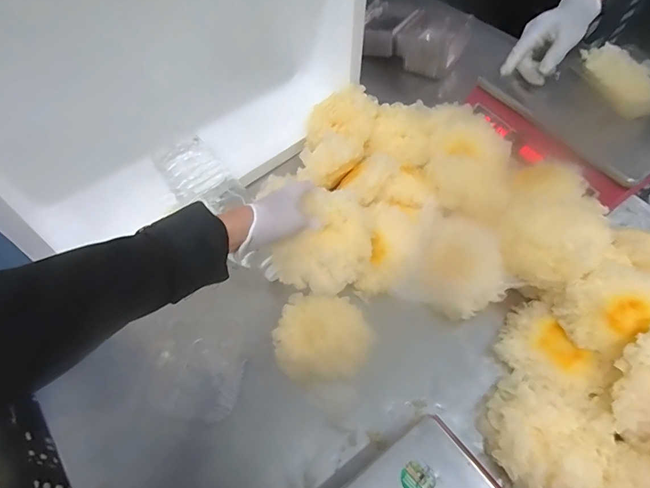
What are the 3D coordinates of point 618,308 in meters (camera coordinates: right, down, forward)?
(0.334, 0.073, 0.476)

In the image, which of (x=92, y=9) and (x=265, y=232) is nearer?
(x=265, y=232)

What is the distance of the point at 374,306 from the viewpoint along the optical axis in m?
0.577

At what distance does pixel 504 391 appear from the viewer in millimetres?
505

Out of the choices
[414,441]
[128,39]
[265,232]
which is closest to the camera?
[414,441]

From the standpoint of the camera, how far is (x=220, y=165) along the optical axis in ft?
2.225

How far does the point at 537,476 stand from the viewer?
1.408 feet

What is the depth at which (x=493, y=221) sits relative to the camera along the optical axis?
56.0 cm

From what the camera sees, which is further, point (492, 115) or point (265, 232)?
point (492, 115)

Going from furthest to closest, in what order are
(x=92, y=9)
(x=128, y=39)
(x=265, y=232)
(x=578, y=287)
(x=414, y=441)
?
1. (x=128, y=39)
2. (x=92, y=9)
3. (x=578, y=287)
4. (x=265, y=232)
5. (x=414, y=441)

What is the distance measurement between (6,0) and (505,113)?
0.749 metres

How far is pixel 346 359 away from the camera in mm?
511

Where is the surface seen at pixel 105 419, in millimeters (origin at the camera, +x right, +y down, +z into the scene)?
(-264, 212, 503)

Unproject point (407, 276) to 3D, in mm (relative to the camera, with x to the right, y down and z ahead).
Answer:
(112, 44, 570)

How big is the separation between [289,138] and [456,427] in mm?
524

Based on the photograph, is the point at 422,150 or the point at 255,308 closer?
the point at 255,308

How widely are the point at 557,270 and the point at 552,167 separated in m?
0.194

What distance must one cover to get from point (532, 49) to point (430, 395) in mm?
527

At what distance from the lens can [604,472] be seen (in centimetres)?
44.2

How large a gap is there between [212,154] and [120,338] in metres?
0.318

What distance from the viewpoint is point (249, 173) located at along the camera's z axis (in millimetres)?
715

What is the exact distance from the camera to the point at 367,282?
57.9 centimetres

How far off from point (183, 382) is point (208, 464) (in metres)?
0.102
